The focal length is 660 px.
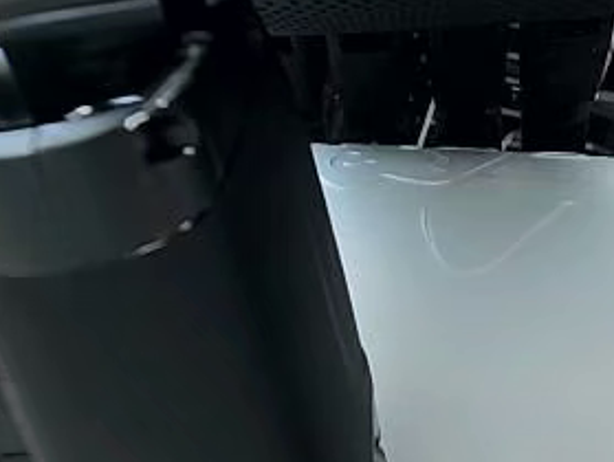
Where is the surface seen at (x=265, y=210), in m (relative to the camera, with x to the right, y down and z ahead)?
(-0.004, -0.002, 0.067)

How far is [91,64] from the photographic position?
0.203 ft

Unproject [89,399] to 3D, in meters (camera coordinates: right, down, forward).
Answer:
(-0.021, 0.016, 0.070)

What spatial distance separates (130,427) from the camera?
0.072 m

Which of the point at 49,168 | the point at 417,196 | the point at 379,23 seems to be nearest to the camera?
the point at 49,168

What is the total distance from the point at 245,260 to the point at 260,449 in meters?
0.023

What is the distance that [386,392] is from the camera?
0.377 ft

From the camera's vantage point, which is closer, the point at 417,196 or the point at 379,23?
the point at 379,23

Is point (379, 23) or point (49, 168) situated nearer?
point (49, 168)

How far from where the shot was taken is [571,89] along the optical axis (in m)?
0.128

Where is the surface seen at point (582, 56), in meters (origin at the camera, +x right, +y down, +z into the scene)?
(0.052, -0.033, 0.121)

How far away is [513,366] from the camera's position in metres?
0.115

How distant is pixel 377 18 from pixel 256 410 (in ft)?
0.160

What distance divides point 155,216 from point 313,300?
22 mm

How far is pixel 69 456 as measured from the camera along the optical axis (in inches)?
2.93

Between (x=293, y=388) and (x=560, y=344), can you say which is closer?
(x=293, y=388)

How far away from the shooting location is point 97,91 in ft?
0.206

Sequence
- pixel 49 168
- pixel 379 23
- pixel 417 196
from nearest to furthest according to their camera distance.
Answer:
1. pixel 49 168
2. pixel 379 23
3. pixel 417 196

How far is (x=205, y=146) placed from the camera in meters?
0.062

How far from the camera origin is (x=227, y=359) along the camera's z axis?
0.229ft
